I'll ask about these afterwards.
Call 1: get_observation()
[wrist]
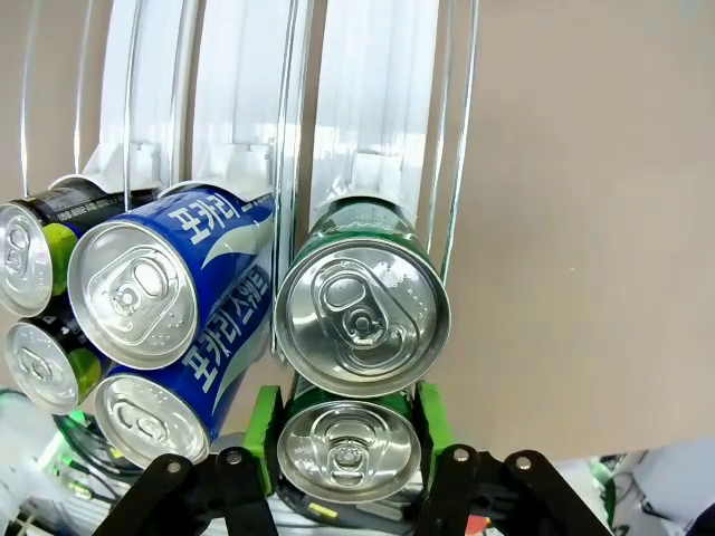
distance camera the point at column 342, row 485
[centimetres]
About 12.4 cm from the camera.
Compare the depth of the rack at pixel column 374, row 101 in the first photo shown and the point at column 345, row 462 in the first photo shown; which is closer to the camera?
The point at column 345, row 462 in the first photo shown is closer.
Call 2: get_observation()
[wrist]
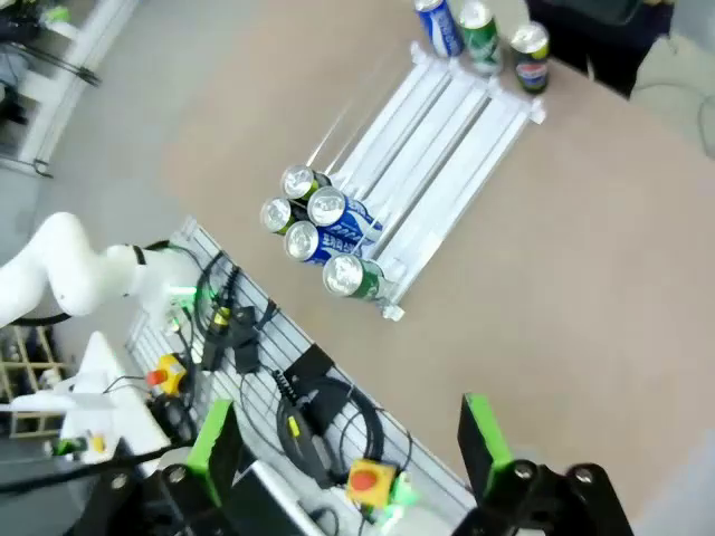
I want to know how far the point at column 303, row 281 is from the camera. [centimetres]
It's roughly 67.0 cm from the lens.
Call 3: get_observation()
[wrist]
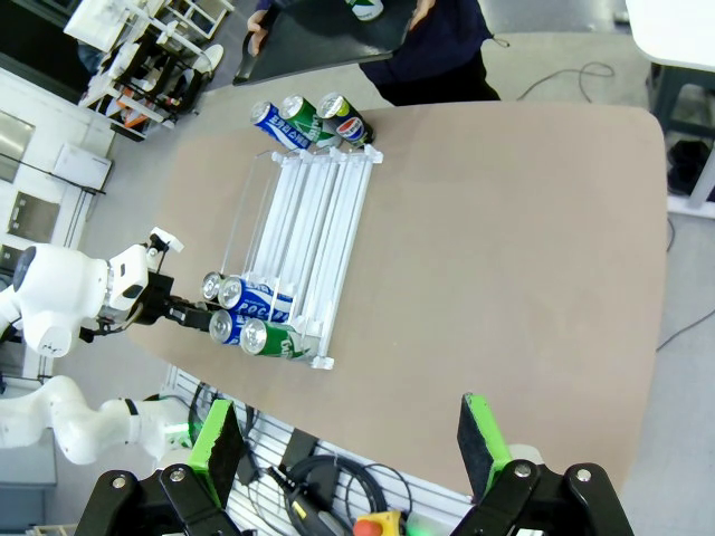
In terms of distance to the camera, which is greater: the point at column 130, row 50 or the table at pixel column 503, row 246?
The point at column 130, row 50, by depth.
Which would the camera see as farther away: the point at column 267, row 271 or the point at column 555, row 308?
The point at column 267, row 271 is the more distant one.
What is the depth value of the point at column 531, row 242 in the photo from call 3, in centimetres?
About 52.7 cm from the camera.
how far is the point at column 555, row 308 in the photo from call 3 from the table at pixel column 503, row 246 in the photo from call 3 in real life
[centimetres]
That's roughly 11.6 cm.
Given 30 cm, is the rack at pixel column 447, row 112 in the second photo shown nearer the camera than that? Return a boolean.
false
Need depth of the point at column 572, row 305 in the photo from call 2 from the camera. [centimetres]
Close to 48.9 cm.
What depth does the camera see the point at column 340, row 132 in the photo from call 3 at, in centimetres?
About 66.0 cm.
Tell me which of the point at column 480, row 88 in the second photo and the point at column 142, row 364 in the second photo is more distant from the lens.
the point at column 142, row 364 in the second photo
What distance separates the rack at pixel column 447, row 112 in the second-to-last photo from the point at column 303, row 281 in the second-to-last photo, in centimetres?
Around 35.8 cm, point to point.
